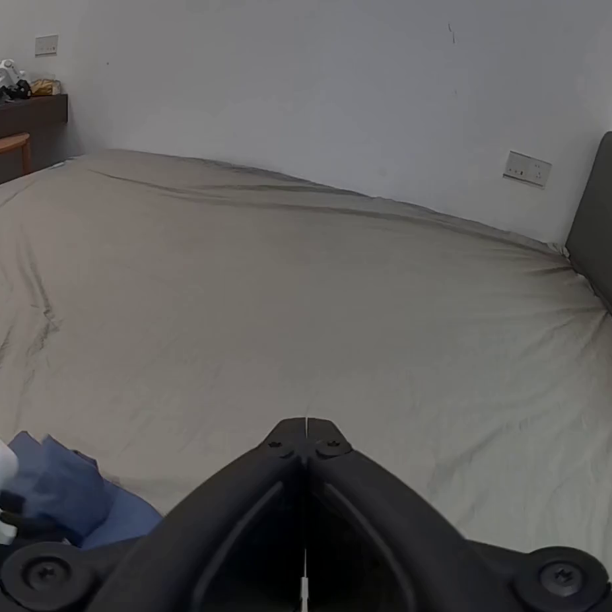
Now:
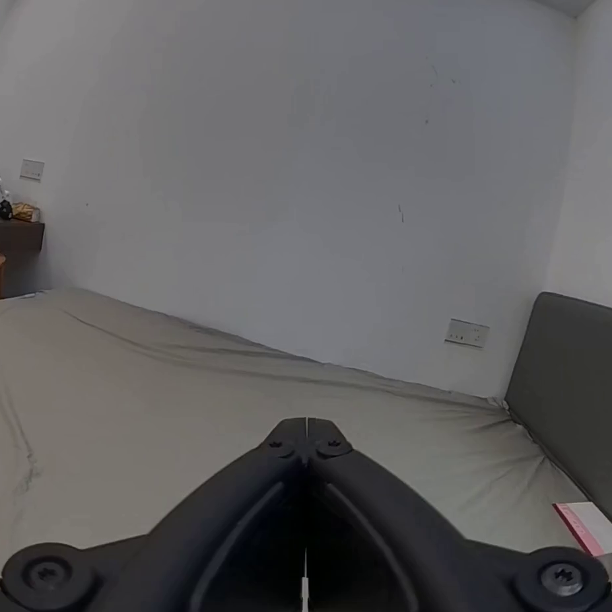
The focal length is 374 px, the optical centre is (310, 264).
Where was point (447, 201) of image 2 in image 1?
[503, 23]
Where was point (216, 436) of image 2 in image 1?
[252, 269]
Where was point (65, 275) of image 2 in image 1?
[95, 139]
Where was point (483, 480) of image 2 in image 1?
[544, 327]
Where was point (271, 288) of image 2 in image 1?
[312, 119]
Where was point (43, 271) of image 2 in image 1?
[72, 138]
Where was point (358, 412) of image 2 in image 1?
[409, 245]
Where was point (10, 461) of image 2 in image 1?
[27, 321]
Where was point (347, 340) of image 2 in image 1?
[397, 172]
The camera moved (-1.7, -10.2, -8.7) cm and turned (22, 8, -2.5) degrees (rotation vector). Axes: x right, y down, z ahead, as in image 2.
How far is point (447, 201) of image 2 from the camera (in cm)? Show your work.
Same point in image 1: (503, 23)
Lens distortion: too large to triangulate
Depth ≈ 139.7 cm
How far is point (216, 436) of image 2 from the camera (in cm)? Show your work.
Same point in image 1: (252, 269)
Lens distortion: too large to triangulate
Depth ≈ 78.9 cm
